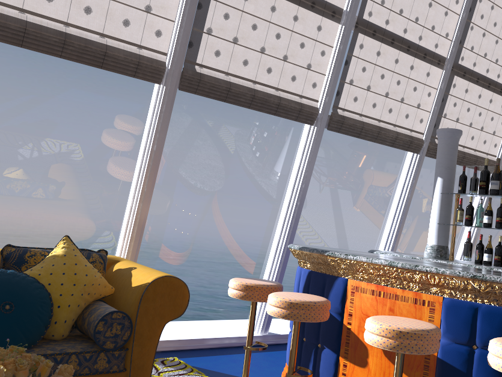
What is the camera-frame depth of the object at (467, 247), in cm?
434.3
